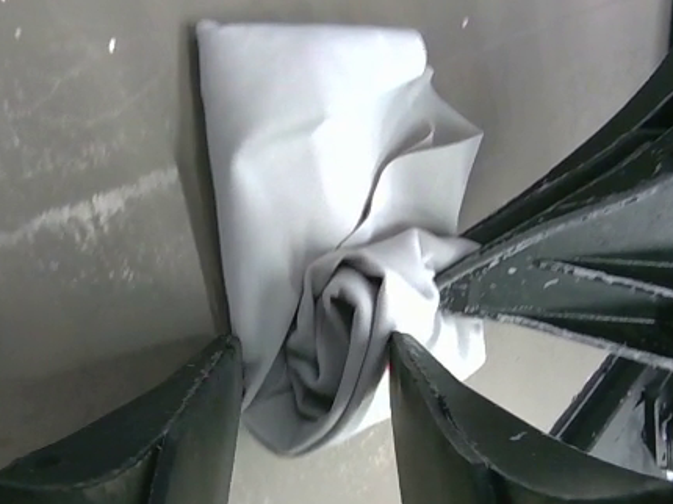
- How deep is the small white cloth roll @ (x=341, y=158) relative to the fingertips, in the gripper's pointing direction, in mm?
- It's 38 millimetres.
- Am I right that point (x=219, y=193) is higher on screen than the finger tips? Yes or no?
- Yes.
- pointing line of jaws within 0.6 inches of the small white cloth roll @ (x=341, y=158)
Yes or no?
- no
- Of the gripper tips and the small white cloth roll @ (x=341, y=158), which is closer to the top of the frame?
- The small white cloth roll @ (x=341, y=158) is nearer the top of the frame than the gripper tips.
